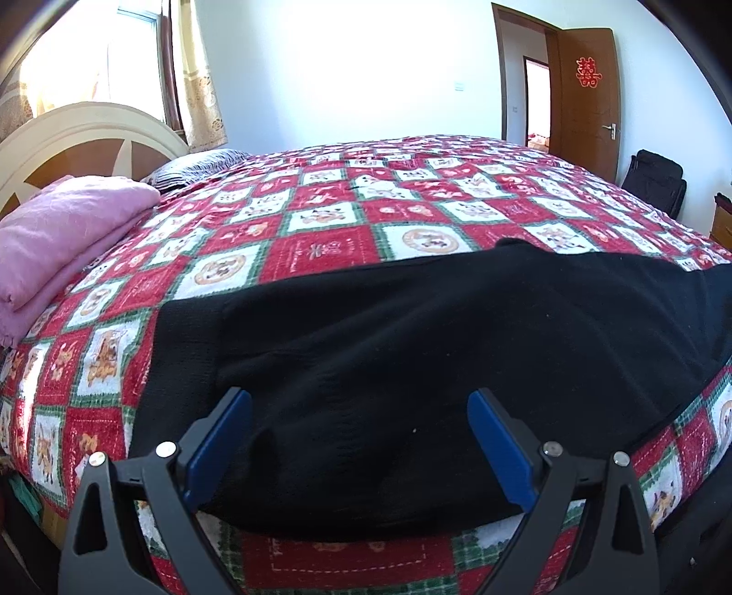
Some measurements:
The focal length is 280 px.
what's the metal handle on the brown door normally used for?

opening and closing the door

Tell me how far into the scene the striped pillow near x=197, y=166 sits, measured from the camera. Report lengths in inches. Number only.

35.8

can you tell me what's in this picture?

a gripper with blue pads is reaching toward a black garment spread on a bed in a bright bedroom with an open door in the background.

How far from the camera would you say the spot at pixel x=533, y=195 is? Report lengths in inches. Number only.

14.6

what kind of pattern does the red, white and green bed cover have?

checkered patchwork squares with little pictures

